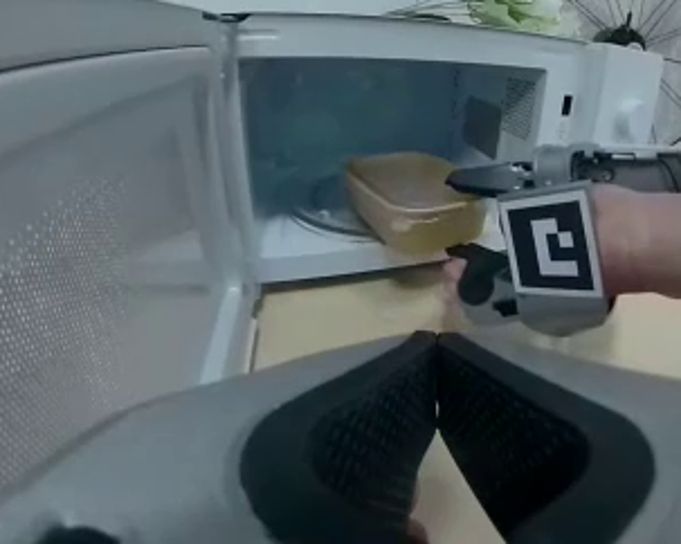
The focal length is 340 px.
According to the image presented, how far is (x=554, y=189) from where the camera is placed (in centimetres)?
13.5

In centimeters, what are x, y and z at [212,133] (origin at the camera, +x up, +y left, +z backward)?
(8.8, 9.0, -21.9)

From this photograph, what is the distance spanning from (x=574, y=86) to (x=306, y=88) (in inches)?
14.51

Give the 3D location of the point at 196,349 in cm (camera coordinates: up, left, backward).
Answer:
(-5.2, 9.3, -23.0)

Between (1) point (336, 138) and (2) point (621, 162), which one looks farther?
(1) point (336, 138)

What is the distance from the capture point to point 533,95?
0.898 ft

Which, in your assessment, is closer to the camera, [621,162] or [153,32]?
[153,32]

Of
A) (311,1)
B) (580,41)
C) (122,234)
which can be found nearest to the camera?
(122,234)

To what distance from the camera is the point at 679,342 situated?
9.28 inches

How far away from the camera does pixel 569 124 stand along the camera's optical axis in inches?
10.84

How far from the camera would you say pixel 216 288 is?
0.882 feet

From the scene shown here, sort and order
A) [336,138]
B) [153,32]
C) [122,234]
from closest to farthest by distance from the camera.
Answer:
[153,32]
[122,234]
[336,138]

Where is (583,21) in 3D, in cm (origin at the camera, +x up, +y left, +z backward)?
(74.8, -72.6, -66.6)

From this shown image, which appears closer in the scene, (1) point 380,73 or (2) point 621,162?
(2) point 621,162

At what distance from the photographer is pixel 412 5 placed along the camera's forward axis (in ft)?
4.325

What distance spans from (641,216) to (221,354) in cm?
26.8

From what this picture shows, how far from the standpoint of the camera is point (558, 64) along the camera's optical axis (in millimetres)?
234

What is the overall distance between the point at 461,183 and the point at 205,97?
0.685ft

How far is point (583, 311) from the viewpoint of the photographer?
0.147 metres

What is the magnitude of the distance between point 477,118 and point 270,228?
0.309 metres

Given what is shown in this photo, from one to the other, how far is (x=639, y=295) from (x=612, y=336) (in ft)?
0.283

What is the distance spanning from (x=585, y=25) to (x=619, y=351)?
1050mm

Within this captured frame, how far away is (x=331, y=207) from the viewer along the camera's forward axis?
405 millimetres
